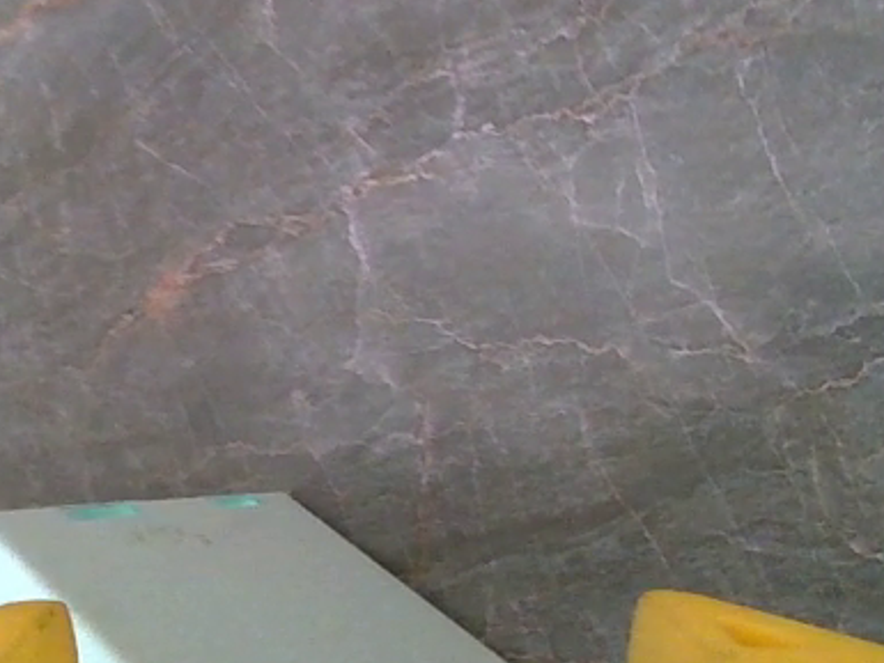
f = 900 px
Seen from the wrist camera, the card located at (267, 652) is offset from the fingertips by 1.3 cm to the left.
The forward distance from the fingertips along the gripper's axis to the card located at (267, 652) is 3.8 cm.
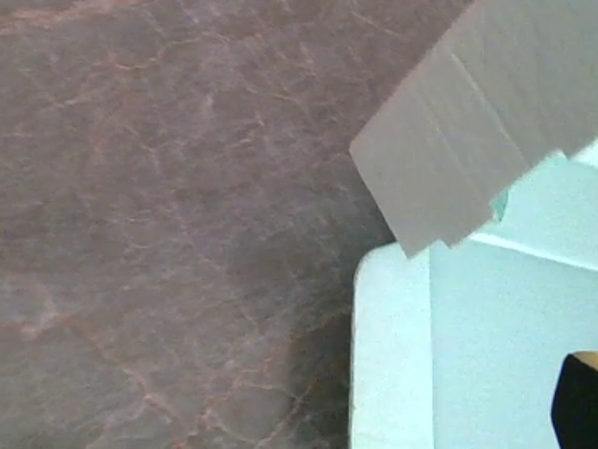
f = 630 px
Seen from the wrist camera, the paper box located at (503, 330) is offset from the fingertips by 8.8 cm to the right.
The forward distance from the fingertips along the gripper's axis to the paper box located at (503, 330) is 9.9 cm.
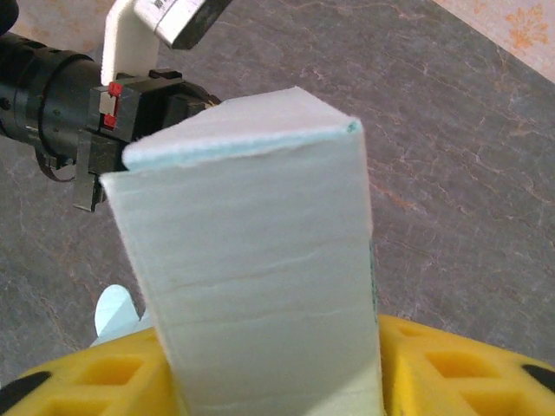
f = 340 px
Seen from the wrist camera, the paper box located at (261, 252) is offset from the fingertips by 0.4 cm to the left.
